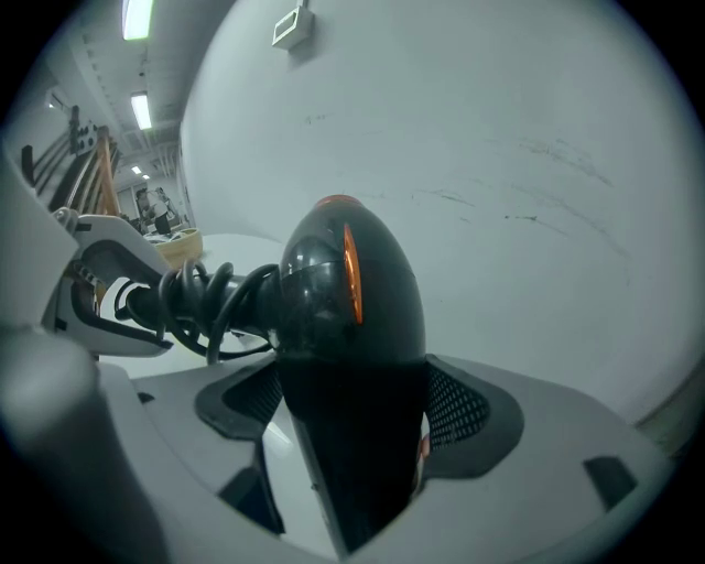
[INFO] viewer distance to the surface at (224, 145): 0.506 m
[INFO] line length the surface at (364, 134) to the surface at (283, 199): 0.281 m
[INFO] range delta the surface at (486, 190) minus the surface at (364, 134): -0.057 m
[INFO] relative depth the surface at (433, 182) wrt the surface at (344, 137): -0.039 m
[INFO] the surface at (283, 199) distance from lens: 0.411 m
